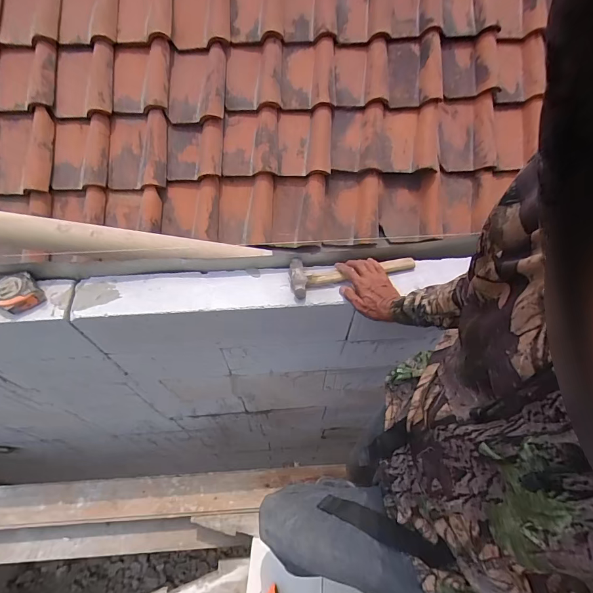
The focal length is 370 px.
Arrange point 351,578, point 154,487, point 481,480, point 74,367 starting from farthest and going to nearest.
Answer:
point 154,487 > point 74,367 > point 351,578 > point 481,480

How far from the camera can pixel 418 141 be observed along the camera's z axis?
1184 millimetres

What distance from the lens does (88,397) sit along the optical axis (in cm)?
116.9

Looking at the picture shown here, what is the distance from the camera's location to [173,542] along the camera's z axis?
133.4 cm

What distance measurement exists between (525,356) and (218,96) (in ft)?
4.093

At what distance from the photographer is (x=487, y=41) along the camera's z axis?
1.128m

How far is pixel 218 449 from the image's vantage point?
2.080m

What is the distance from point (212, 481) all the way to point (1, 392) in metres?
0.728

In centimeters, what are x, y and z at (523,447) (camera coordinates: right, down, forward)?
(15.1, 10.0, 24.4)

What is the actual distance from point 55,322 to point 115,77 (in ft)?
2.881

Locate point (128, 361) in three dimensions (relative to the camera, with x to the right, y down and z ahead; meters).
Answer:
(-0.445, 0.173, 0.973)

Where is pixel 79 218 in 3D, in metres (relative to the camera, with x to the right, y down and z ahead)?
(-0.708, -0.255, 1.195)

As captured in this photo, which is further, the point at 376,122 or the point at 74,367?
the point at 376,122

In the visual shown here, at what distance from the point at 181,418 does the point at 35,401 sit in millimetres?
503

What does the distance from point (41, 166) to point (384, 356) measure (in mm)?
1191

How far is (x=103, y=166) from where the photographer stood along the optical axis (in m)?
1.145

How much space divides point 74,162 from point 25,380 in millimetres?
667

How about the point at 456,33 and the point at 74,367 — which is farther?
the point at 456,33

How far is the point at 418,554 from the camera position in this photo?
49.2 centimetres

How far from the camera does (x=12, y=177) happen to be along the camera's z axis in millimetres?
1134

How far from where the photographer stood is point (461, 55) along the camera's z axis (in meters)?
1.131

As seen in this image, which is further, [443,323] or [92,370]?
[92,370]

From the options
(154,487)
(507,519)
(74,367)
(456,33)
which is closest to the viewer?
(507,519)
